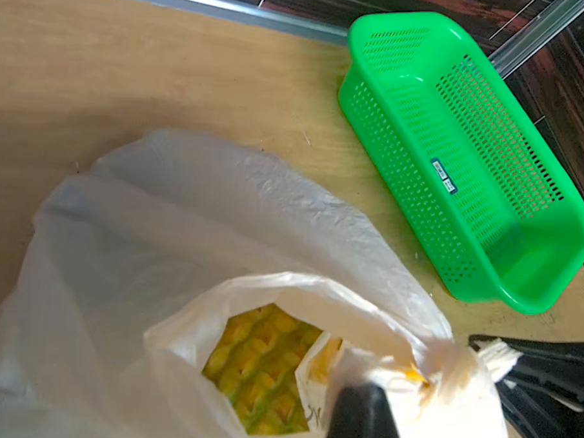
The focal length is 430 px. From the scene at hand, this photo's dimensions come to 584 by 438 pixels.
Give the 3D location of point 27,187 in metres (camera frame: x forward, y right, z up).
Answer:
(0.368, -0.200, 0.026)

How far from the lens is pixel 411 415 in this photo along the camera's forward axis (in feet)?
0.39

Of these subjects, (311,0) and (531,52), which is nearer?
(311,0)

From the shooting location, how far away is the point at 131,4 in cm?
47.8

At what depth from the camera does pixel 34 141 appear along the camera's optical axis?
15.08 inches

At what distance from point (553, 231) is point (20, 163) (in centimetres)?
60.4

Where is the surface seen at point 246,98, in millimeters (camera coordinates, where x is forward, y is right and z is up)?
(495, -49, 130)

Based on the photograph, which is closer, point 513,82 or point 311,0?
point 311,0

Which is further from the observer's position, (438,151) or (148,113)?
(438,151)

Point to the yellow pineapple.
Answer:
(261,370)

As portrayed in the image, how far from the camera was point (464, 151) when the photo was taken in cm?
62.8

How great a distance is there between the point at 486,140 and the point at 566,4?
29.9 cm

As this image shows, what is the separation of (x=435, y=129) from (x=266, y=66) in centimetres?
27.0

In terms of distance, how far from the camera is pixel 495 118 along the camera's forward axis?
0.59 metres

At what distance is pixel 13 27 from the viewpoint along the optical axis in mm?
413

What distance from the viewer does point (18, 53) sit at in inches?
15.96

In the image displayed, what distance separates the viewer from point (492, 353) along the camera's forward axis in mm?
187

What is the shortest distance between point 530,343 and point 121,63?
16.66 inches

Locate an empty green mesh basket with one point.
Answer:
(455,158)
